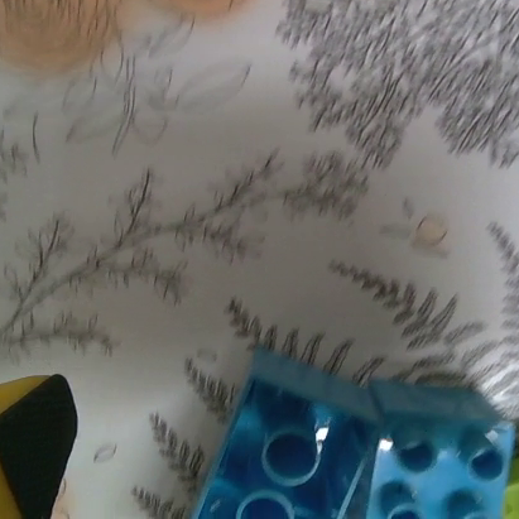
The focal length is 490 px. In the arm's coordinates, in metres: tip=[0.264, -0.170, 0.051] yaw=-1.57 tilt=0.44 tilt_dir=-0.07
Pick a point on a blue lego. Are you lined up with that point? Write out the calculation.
Blue lego: at (301, 440)
Spot straight below the gripper: (294, 356)
Offset right in the picture ≈ 0.001 m
Offset up in the picture ≈ -0.017 m
Picture right, in the arm's axes = (cos(yaw), sin(yaw)) = (cos(-1.57), sin(-1.57)) = (0.001, -1.000)
Picture up, in the arm's axes = (-sin(yaw), cos(yaw)) = (1.000, 0.001)
Move = offset right × picture right + offset up × picture up = 0.001 × (0.001, -1.000) + (-0.017) × (1.000, 0.001) = (-0.017, -0.001) m
Goal = tip + move = (0.264, -0.170) + (-0.017, -0.001) = (0.247, -0.171) m
Length of the move = √((-0.017)² + (-0.001)²) = 0.017 m
Lined up (within 0.02 m)? 0.017 < 0.02, so yes
